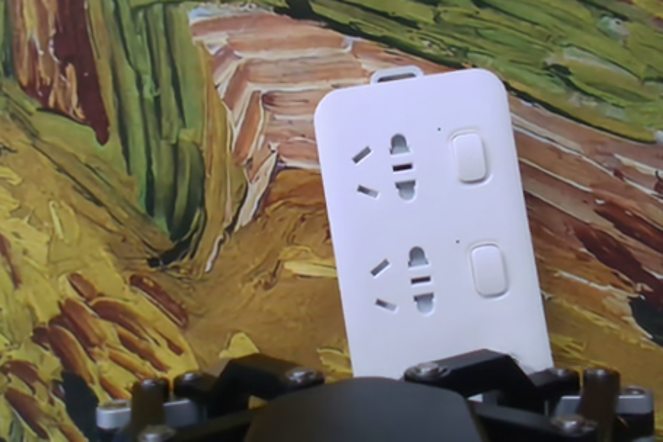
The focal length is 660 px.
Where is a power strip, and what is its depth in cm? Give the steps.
Pixel: (416, 133)
Endpoints: (332, 240), (525, 210)
Apparent size = √((525 − 332)² + (240 − 210)²) = 195 px
Actual size ≈ 7.1 cm
Distance from the camera = focal length × actual size / apparent size = 660 × 7.1 / 195 = 24.0 cm
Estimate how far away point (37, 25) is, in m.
0.260
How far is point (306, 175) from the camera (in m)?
0.264
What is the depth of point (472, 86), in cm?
24.0
